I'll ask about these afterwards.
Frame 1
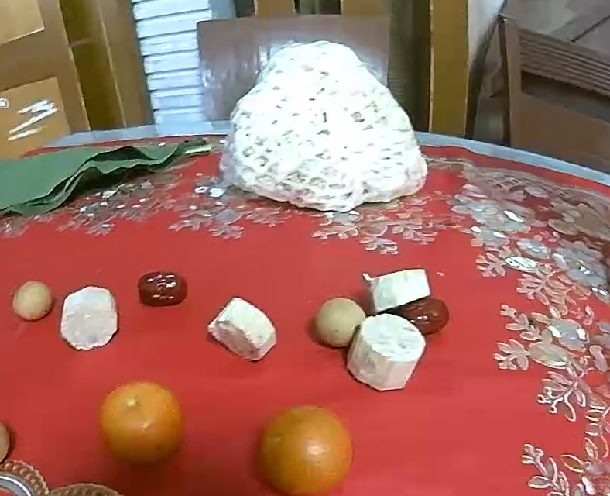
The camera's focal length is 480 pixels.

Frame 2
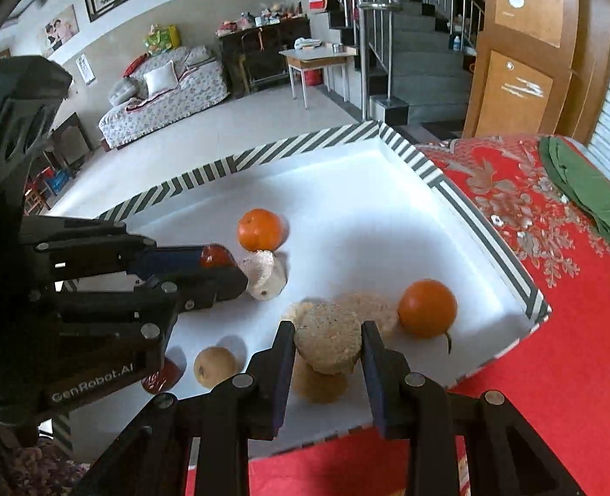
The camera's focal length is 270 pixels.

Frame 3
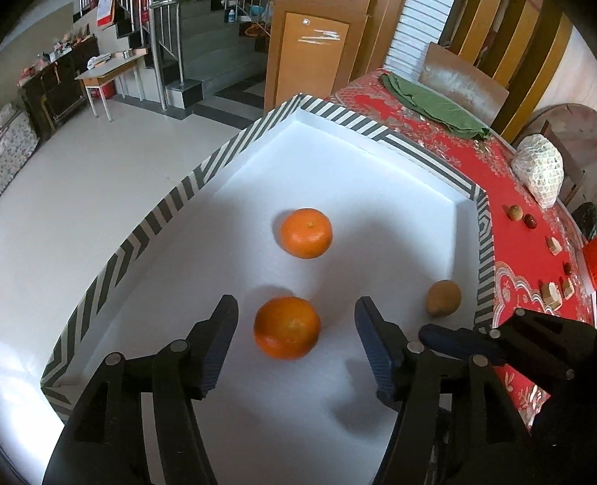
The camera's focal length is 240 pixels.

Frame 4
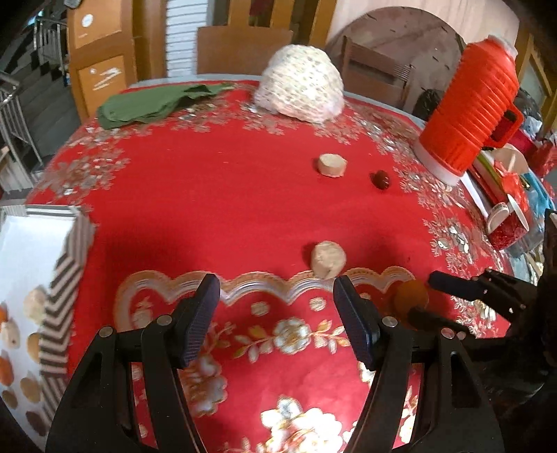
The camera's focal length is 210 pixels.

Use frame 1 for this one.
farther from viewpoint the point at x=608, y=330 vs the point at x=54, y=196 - the point at x=54, y=196
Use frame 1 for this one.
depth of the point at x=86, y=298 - 9.1 inches
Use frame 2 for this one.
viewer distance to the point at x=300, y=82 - 97.6 inches
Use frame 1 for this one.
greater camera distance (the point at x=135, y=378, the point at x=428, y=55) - the point at x=428, y=55
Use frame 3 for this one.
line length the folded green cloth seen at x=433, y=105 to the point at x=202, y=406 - 20.5 inches
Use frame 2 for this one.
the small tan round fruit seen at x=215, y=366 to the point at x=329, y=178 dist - 7.1 inches
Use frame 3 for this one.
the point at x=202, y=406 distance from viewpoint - 3.9 inches
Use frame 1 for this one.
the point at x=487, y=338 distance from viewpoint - 9.5 inches
